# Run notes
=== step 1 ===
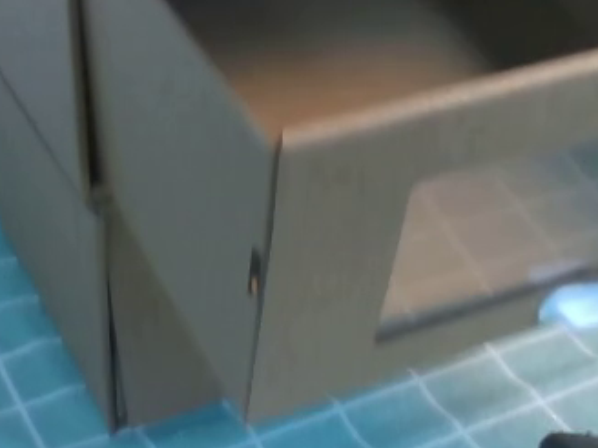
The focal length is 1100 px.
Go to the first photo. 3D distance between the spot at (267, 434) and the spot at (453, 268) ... 18cm
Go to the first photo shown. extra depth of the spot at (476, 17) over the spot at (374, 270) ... 20cm
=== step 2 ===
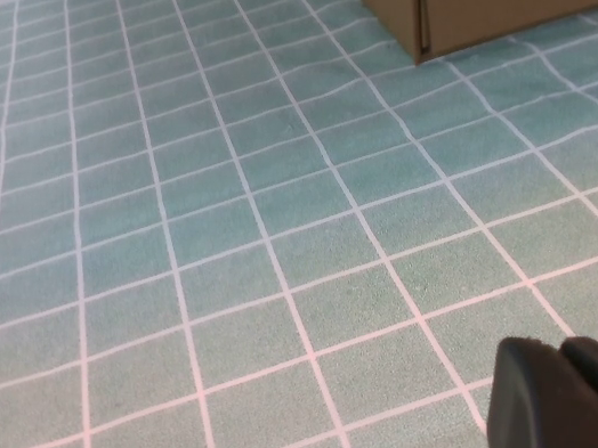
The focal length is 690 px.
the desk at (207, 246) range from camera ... 34cm
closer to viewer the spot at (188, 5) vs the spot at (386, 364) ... The spot at (386, 364)
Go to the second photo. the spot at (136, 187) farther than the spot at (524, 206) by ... 7cm
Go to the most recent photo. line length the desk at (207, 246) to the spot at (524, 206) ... 15cm
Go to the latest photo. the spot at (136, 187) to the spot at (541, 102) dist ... 23cm
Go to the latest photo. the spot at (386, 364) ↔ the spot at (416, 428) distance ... 3cm
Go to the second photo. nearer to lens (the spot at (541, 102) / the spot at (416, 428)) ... The spot at (416, 428)
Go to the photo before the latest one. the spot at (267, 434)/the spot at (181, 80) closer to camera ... The spot at (181, 80)
